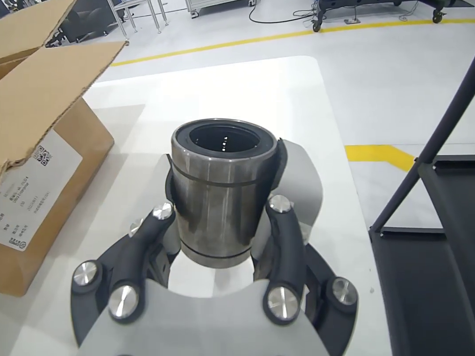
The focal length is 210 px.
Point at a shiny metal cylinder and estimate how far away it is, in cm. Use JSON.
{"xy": [225, 166], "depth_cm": 8.3}
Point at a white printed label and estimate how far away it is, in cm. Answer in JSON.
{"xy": [28, 190], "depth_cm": 22.6}
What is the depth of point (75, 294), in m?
0.067
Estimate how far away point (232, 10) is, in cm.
279.1
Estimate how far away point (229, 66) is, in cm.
42.5
